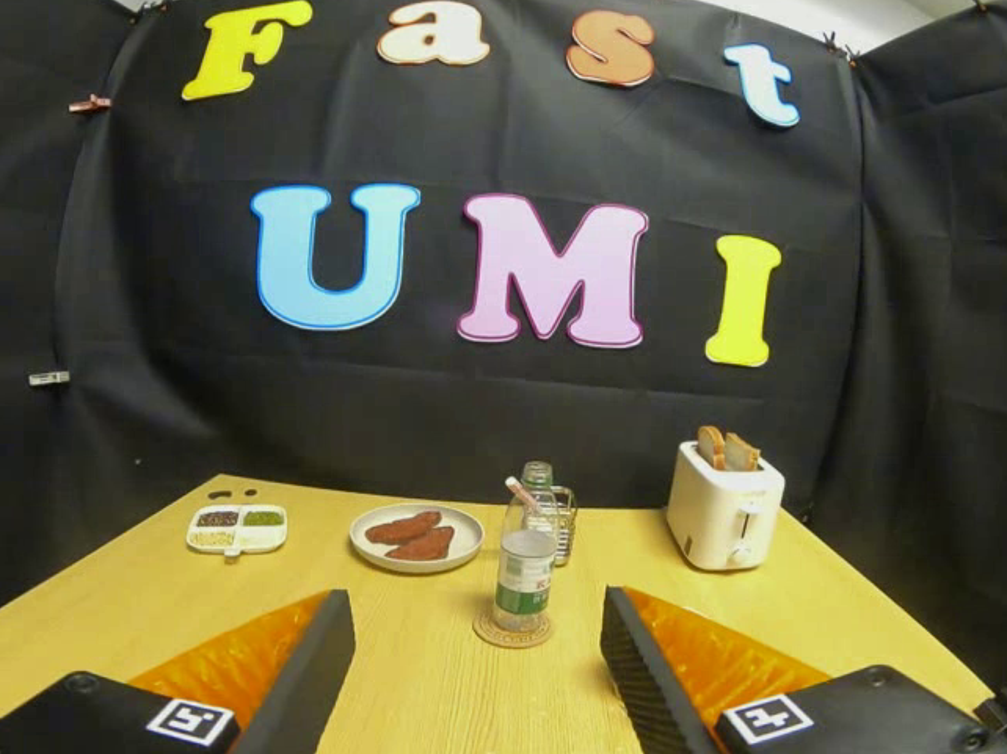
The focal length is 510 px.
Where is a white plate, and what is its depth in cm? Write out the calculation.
Location: (381, 514)
Edges: (350, 538), (482, 538)
Span in the image = 482 - 350 = 132 px
True span ≈ 19.7 cm
Depth = focal length * true span / span in the image = 510 * 19.7 / 132 = 76.1 cm
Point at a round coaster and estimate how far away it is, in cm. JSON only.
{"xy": [493, 632], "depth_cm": 49.6}
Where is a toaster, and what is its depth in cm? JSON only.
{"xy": [722, 507], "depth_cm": 62.1}
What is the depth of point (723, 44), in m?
0.814
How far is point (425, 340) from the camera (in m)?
0.890
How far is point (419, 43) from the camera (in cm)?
78.7
